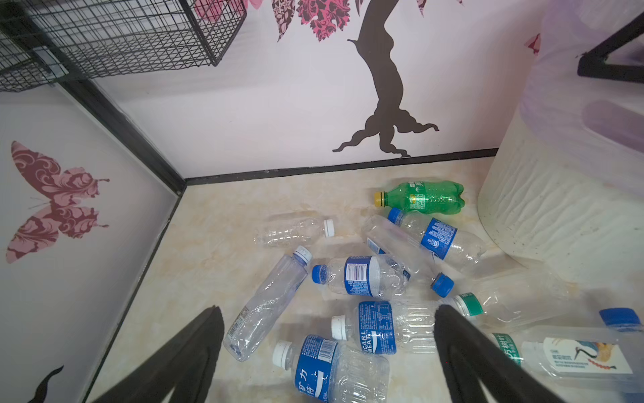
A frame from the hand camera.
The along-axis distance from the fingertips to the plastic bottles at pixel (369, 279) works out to 19 cm.
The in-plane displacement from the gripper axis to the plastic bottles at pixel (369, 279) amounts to 7 cm right and 17 cm down.
